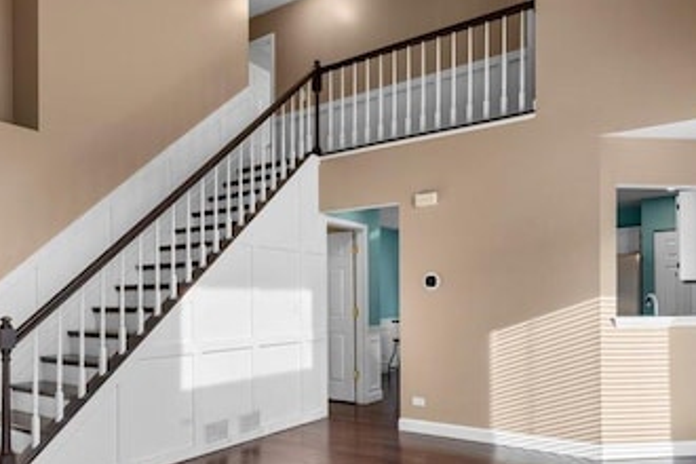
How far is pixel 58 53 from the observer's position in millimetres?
4989

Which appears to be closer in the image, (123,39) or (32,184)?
(32,184)

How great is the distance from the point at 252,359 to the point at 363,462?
56.2 inches

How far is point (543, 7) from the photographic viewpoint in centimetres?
520

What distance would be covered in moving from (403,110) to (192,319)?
398cm

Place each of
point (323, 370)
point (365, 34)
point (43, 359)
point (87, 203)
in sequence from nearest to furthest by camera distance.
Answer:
1. point (43, 359)
2. point (87, 203)
3. point (323, 370)
4. point (365, 34)

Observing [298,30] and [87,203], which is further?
[298,30]

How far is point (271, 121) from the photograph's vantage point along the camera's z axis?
6849 millimetres

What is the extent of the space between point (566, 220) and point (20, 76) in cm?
490

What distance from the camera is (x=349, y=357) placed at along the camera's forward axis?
6.97 meters

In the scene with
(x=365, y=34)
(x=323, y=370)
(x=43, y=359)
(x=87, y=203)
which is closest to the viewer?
(x=43, y=359)

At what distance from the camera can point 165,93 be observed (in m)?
6.06

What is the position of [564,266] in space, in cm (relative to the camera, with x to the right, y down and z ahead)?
(175, 32, 489)

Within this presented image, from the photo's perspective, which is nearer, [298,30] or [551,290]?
[551,290]

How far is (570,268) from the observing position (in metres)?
4.86

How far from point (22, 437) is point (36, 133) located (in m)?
2.55

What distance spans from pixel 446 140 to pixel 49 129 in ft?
11.8

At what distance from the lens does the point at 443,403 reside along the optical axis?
208 inches

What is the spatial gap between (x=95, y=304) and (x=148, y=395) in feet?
4.06

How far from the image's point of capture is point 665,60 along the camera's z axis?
15.4 ft

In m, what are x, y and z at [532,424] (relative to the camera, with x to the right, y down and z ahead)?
(1.55, 1.67, 4.87)

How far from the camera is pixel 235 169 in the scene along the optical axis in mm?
6460

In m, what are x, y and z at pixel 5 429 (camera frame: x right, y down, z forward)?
(-2.15, 1.23, 3.20)
